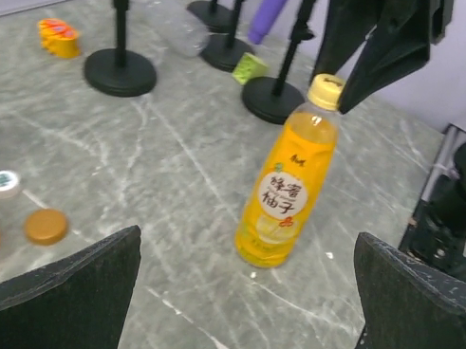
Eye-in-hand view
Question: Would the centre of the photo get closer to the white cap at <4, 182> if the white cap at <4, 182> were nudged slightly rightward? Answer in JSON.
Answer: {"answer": "yes"}

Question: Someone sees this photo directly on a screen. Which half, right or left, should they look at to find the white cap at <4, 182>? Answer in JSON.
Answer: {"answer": "left"}

